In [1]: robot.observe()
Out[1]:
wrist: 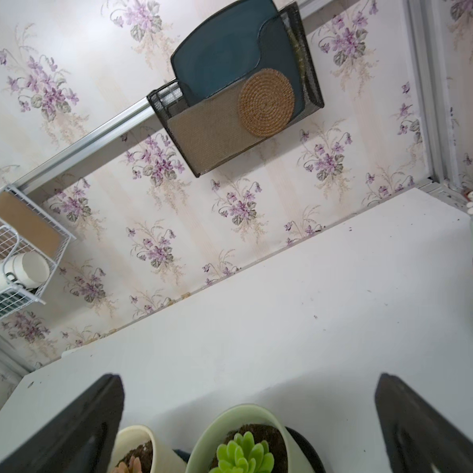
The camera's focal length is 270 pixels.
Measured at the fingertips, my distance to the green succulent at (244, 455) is 185 millimeters.
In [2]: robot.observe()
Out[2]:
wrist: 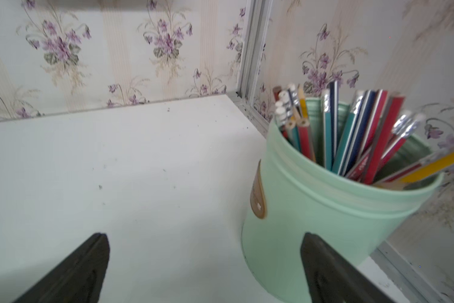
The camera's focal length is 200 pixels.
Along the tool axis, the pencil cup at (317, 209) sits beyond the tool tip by 33 millimeters.
